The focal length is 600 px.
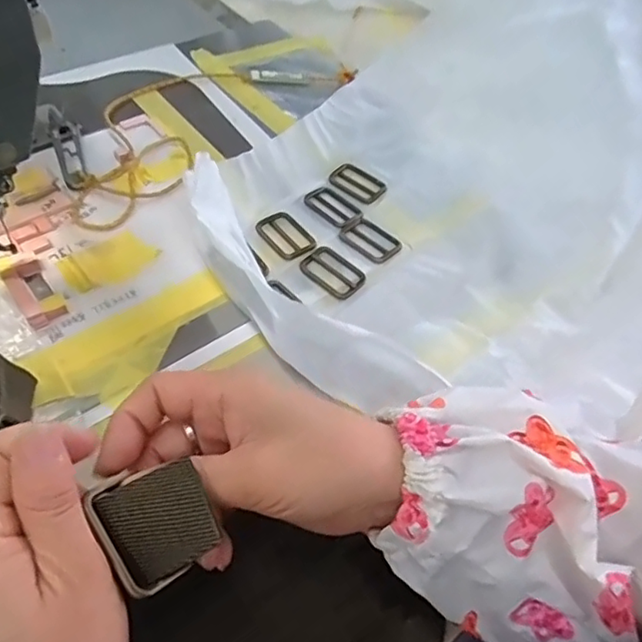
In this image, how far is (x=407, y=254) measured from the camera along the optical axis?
1.450 ft

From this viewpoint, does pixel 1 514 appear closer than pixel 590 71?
Yes

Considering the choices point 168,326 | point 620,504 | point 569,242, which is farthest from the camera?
point 569,242

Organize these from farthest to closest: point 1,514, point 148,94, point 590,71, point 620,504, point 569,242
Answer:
point 148,94, point 590,71, point 569,242, point 620,504, point 1,514

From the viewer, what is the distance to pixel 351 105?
0.518 m

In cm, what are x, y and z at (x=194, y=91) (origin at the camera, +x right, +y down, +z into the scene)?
(-11.6, -21.0, 55.2)

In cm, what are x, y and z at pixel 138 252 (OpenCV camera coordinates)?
(-12.8, -4.8, 42.5)

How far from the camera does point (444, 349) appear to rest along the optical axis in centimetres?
39.1

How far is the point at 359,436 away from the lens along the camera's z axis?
23.2cm

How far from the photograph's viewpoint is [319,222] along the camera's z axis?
0.458 meters

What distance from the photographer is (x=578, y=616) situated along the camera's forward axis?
25.1 cm

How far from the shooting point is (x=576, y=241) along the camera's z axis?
43.0 cm

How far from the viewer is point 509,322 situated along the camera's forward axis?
40.6 centimetres

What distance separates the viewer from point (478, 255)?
441 mm

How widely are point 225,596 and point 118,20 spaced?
0.597 meters

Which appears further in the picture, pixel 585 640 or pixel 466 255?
pixel 466 255

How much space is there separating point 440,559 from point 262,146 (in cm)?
32.6

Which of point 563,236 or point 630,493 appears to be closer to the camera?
point 630,493

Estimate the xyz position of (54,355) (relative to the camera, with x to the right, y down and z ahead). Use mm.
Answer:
(-162, 21, 367)

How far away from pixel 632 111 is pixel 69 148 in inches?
17.29

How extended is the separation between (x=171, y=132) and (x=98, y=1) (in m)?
0.260

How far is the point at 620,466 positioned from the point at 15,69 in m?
0.330

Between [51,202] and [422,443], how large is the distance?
346 mm
